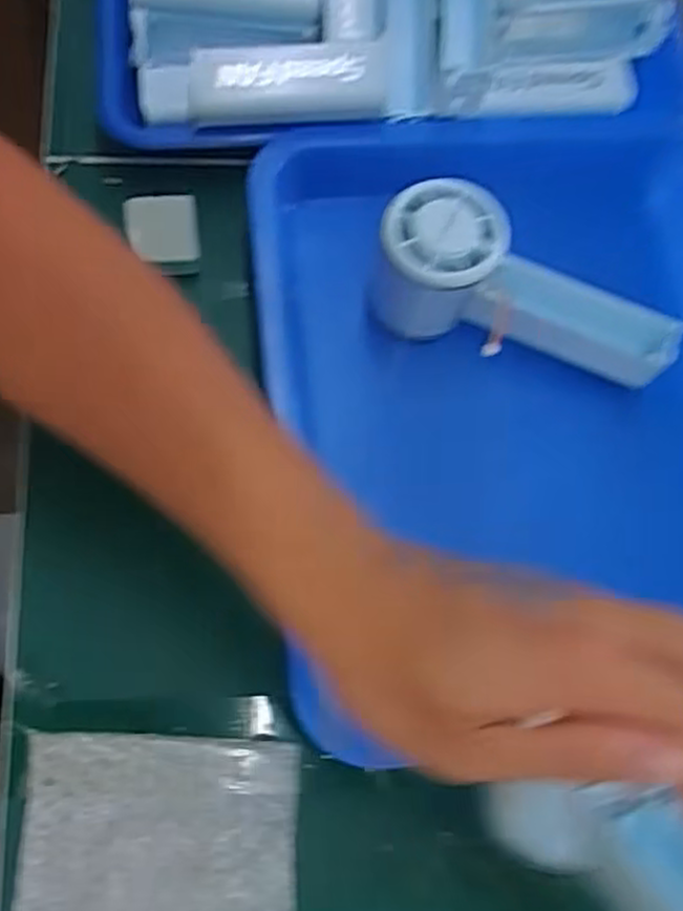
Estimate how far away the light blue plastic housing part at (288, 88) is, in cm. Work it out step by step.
Edge pixels: (188, 91), (387, 78)
Actual span ≈ 10.6 cm
Span in pixels = √((387 − 188)² + (91 − 78)²) = 199 px
Focal length ≈ 770 px
Distance from the camera = focal length × actual span / span in pixels = 770 × 10.6 / 199 = 41.0 cm
